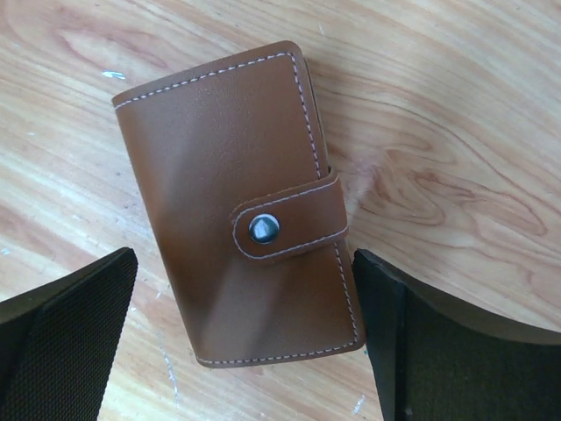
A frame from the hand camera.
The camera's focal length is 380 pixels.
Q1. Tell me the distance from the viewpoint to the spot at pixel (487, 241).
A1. It's about 15.2 cm away.

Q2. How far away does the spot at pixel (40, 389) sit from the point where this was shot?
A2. Its depth is about 8.3 cm.

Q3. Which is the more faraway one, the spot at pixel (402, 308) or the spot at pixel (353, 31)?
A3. It's the spot at pixel (353, 31).

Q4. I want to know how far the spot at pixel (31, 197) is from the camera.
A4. I'd say 16.5 cm.

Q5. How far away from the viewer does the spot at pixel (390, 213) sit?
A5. Looks like 15.2 cm.

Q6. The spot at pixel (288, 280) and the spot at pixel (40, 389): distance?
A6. Around 7.6 cm.

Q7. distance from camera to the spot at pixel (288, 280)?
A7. The depth is 12.9 cm.

